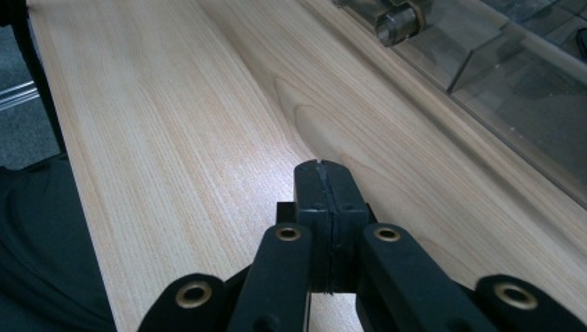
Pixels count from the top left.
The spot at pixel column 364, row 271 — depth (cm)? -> 6.9 cm
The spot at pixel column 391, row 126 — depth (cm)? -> 17.4 cm
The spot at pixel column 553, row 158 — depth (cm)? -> 15.8 cm
